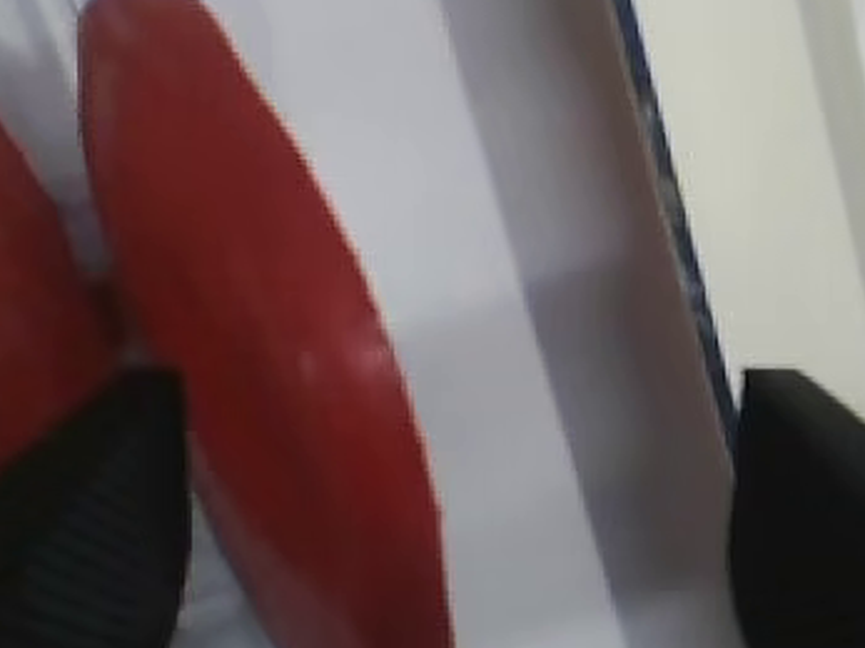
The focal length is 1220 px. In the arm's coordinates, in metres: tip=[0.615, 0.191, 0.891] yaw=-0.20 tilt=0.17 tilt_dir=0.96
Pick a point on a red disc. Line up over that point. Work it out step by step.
Red disc: at (243, 282)
Where the gripper would land: (435, 273)
Gap right in the image ≈ -0.020 m
Gap up in the image ≈ 0.020 m
Image right, in the arm's axes = (cos(yaw), sin(yaw)) = (cos(-0.20), sin(-0.20)) = (0.980, -0.199)
Image up, in the arm's axes = (-sin(yaw), cos(yaw)) = (0.199, 0.980)
Move = gap right × image right + gap up × image up = -0.020 × (0.980, -0.199) + 0.020 × (0.199, 0.980) = (-0.016, 0.024) m
New position = tip + move = (0.615, 0.191) + (-0.016, 0.024) = (0.599, 0.215) m
Distance to move = √((-0.016)² + 0.024²) = 0.029 m
Lined up before the move (within 0.02 m)? 0.029 ≥ 0.02, so no
